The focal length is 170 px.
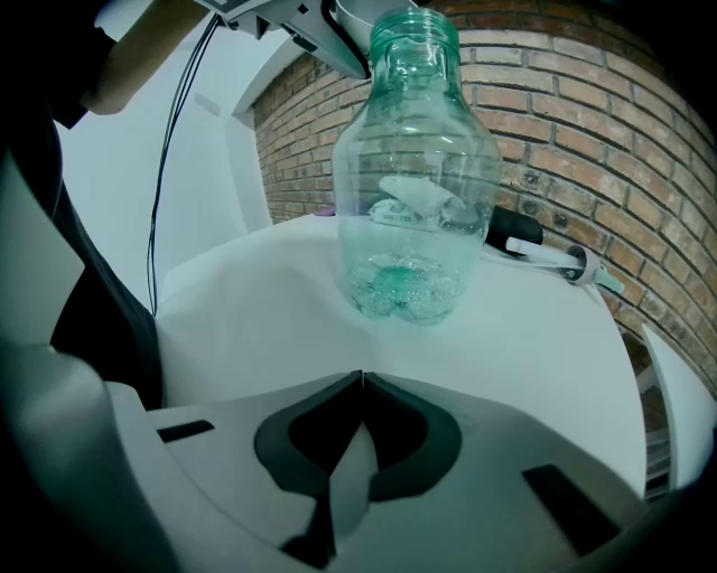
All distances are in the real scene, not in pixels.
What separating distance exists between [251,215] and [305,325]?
4.308 ft

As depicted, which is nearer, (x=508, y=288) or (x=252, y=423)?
(x=252, y=423)

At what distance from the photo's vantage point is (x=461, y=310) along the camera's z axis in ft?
0.50

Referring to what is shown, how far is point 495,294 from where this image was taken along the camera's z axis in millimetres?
167

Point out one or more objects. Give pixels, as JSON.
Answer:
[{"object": "white table", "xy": [538, 336]}, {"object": "jar", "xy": [417, 168]}]

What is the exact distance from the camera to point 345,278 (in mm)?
204

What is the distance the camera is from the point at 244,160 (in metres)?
0.82

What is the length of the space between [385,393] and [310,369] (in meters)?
0.06

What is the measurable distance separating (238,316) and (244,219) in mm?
1258

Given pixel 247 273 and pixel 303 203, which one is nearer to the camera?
pixel 247 273

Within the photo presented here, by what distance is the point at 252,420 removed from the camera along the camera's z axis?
9.7 centimetres

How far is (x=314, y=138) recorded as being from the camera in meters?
0.52

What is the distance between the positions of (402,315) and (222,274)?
30.4 centimetres

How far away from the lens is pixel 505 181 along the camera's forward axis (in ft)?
0.84

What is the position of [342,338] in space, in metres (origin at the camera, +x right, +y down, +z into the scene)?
(-0.017, 0.039, 0.137)

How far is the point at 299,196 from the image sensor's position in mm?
760

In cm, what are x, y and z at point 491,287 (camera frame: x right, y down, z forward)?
(15.7, -0.6, 17.7)
